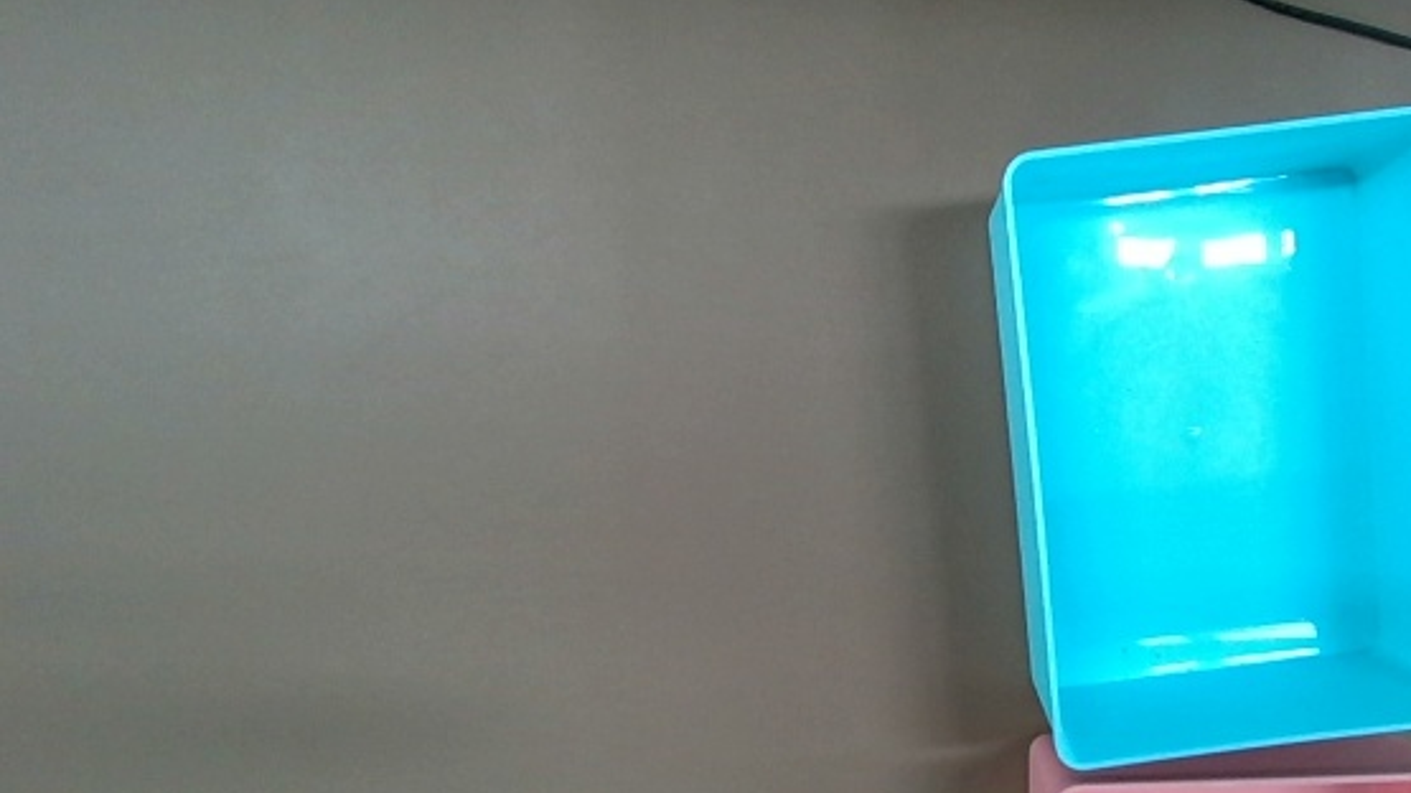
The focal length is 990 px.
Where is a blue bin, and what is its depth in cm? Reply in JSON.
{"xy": [1247, 311], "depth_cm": 59.2}
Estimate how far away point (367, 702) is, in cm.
61.4
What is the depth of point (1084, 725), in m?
0.562
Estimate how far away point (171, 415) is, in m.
0.592
